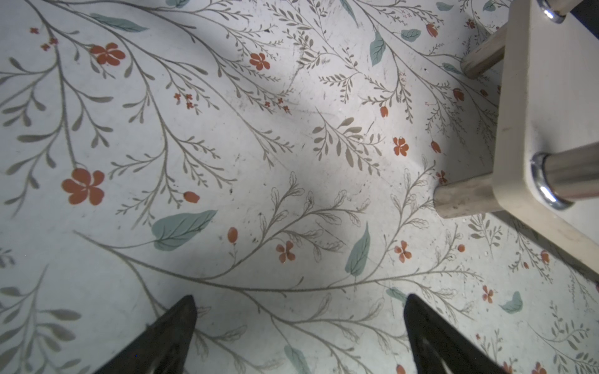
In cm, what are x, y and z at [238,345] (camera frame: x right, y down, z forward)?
(-3.2, 7.8, 11.0)

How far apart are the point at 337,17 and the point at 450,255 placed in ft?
0.69

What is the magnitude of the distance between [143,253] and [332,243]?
10.6cm

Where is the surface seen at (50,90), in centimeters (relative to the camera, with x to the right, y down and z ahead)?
(-13.3, -4.8, 11.2)

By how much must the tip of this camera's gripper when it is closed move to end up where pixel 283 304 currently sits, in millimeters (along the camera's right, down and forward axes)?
(-8, 13, 27)

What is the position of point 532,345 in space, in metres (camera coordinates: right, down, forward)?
(0.186, 0.119, 0.168)

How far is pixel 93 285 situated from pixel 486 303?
25.5 centimetres

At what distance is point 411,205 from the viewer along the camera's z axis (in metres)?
0.17

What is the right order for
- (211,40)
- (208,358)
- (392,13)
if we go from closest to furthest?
(208,358), (211,40), (392,13)

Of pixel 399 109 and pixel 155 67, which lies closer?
pixel 155 67

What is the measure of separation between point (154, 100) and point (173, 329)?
0.12 meters

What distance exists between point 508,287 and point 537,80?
0.15 m

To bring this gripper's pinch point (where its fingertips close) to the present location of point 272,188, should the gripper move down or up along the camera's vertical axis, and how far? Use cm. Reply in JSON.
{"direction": "up", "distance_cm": 5.0}

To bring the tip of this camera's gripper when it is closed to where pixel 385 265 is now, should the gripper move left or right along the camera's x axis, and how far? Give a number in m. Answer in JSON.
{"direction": "right", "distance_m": 0.060}

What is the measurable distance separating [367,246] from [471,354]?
0.08 meters

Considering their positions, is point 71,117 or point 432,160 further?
point 432,160

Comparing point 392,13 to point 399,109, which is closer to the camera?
point 399,109

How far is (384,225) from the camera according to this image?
0.15 m

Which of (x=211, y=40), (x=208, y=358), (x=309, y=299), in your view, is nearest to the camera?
(x=208, y=358)

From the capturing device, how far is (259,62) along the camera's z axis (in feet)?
0.51

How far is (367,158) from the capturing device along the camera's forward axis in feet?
0.54

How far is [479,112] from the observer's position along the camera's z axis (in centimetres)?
22.0

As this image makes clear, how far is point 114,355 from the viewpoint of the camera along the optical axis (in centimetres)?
9.6

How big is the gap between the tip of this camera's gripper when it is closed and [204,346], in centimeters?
5.5

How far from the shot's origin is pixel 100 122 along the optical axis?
11.6 centimetres

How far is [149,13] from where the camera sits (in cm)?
13.8

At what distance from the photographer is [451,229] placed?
0.562 ft
